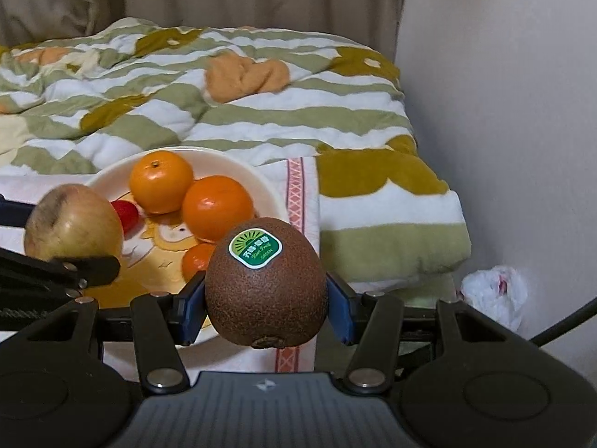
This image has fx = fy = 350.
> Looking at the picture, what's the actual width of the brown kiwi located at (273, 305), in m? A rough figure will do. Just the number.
0.04
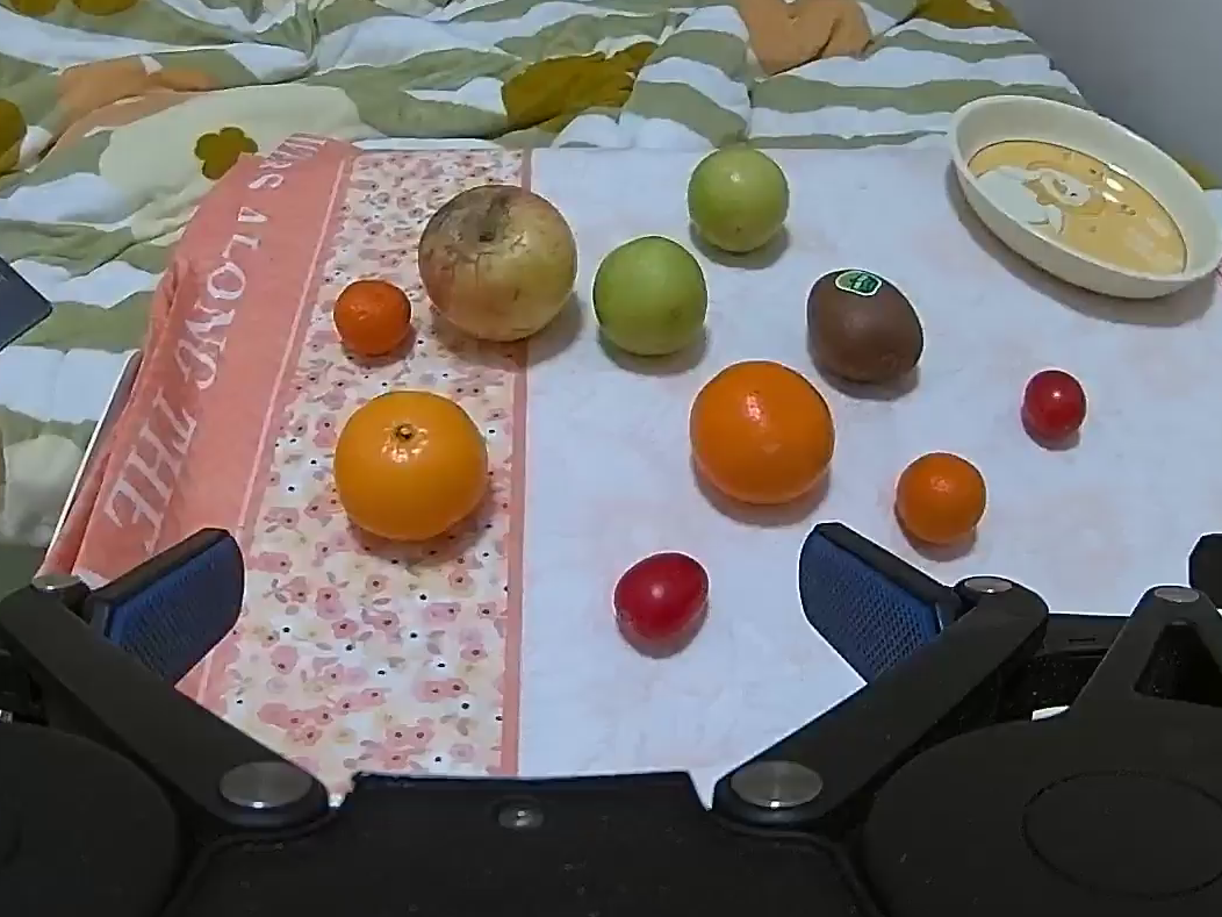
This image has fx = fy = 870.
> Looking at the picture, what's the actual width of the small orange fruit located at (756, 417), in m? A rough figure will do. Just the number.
0.06
